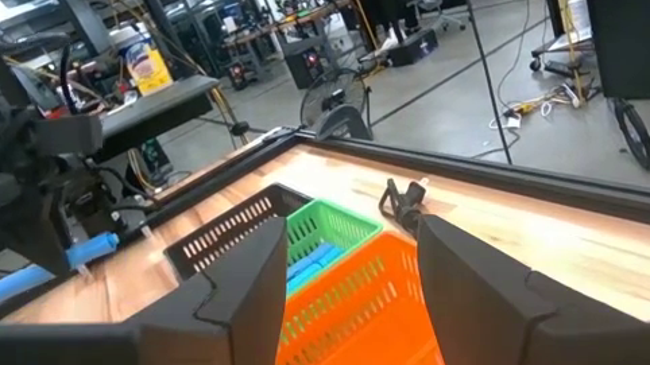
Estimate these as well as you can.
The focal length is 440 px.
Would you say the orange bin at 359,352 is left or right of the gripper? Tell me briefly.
Measured against the claw, the orange bin lies right.
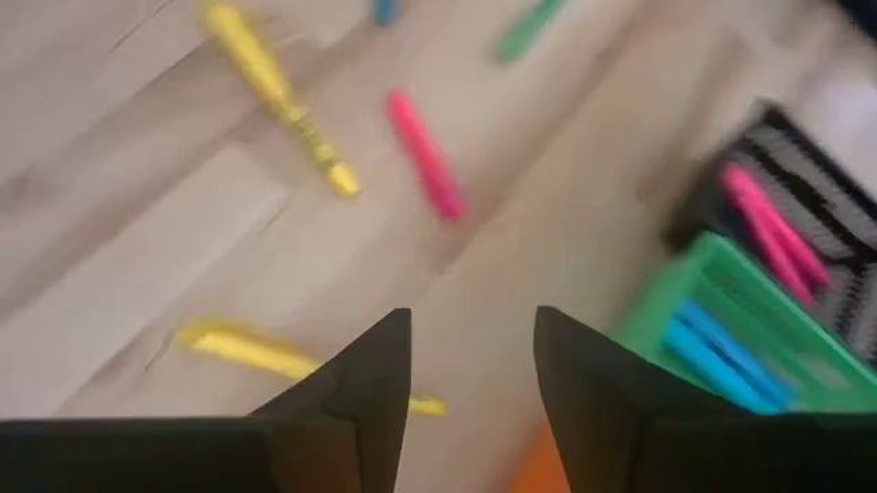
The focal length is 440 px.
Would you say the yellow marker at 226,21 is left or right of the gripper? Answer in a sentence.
Measured against the claw, the yellow marker at 226,21 lies left.
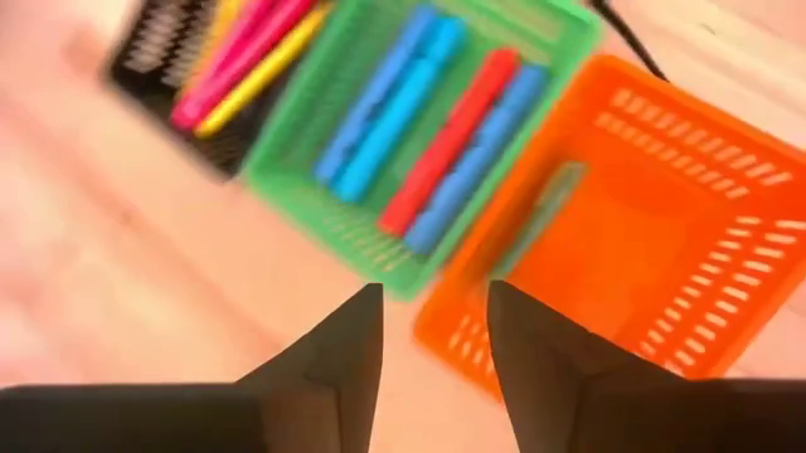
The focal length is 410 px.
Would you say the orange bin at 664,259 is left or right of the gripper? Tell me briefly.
Measured against the claw, the orange bin lies right.
